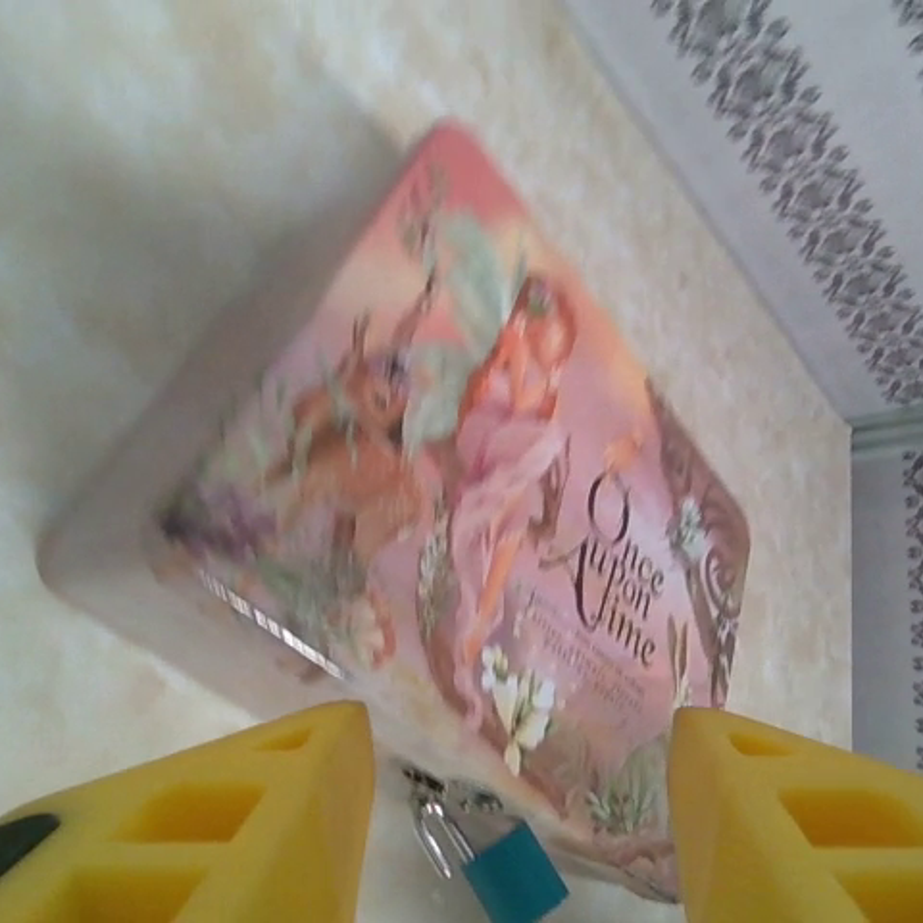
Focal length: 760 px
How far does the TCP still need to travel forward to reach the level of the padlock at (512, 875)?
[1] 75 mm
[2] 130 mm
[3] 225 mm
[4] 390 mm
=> 1
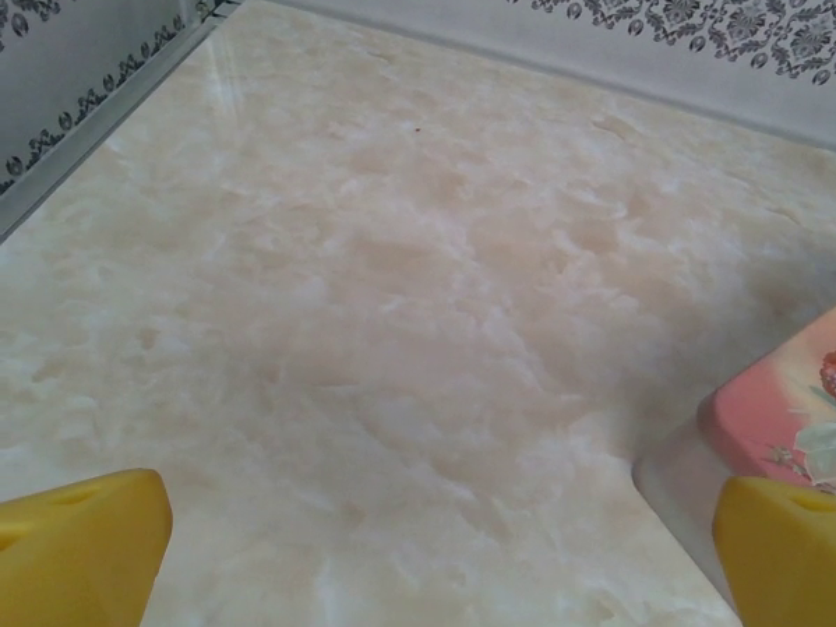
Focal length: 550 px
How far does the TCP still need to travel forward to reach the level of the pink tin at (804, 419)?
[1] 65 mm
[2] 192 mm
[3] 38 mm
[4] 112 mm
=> 4
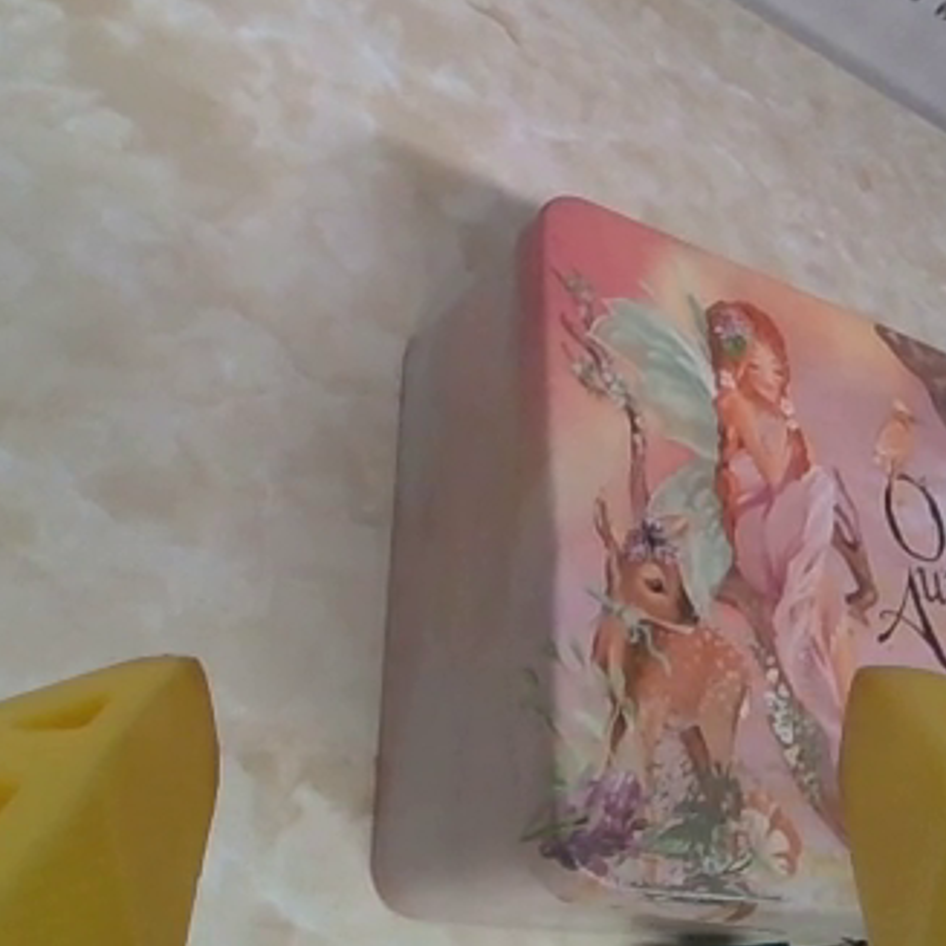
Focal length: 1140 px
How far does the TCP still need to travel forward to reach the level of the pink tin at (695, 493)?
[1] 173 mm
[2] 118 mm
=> 1
